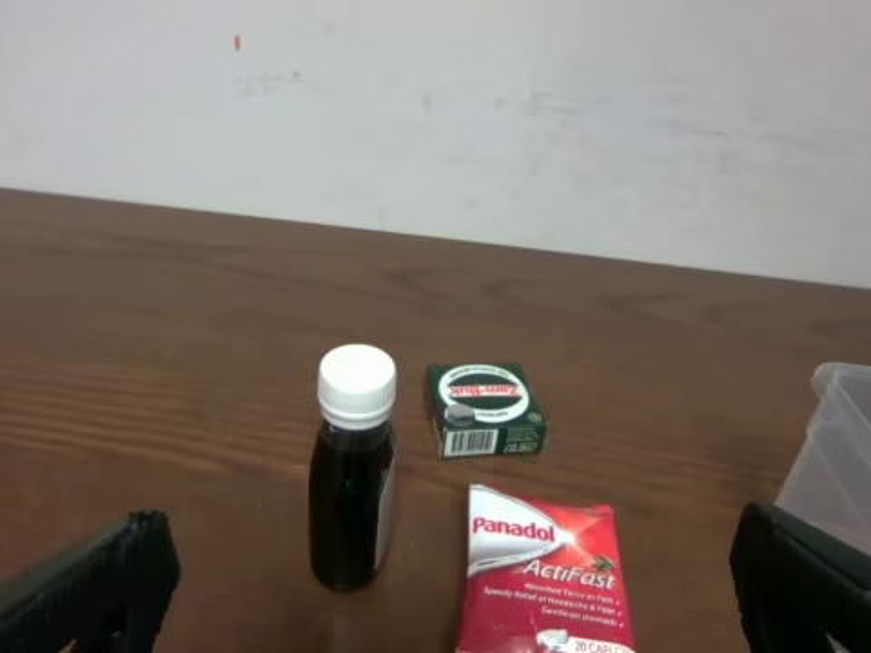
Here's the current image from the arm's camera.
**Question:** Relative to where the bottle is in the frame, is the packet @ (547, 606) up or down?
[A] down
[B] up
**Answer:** A

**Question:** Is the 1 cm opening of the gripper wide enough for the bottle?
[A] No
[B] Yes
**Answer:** A

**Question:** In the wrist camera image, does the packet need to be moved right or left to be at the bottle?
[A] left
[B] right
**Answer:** A

